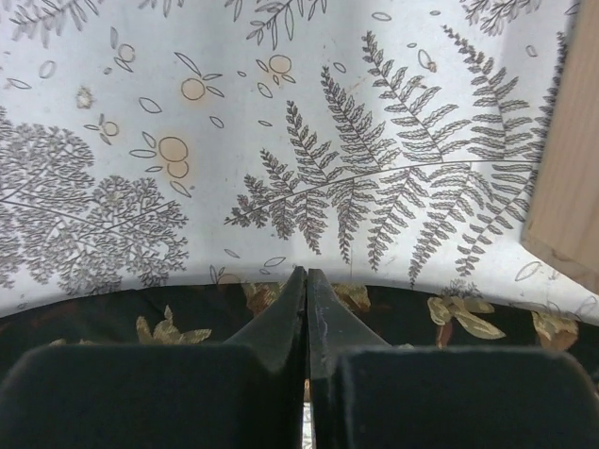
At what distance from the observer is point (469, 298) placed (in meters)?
0.18

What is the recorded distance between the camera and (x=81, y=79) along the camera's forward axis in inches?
6.02

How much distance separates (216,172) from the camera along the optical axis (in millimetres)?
162

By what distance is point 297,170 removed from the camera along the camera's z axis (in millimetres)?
162

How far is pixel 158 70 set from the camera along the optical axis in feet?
0.50

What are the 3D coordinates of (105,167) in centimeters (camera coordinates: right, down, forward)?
(-7.6, -2.2, 16.1)

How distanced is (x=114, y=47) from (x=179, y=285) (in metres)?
0.10

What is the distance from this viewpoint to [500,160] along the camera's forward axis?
0.16m

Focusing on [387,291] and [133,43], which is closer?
[133,43]

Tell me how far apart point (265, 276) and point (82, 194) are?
0.08 metres

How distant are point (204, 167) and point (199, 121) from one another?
0.02 meters

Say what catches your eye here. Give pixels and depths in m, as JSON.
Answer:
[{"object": "fabric", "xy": [474, 327], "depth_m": 0.167}]

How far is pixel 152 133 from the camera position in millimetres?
158

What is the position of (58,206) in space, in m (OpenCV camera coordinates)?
(-0.097, -0.007, 0.166)

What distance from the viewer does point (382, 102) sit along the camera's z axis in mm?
154

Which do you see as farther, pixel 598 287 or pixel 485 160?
pixel 485 160
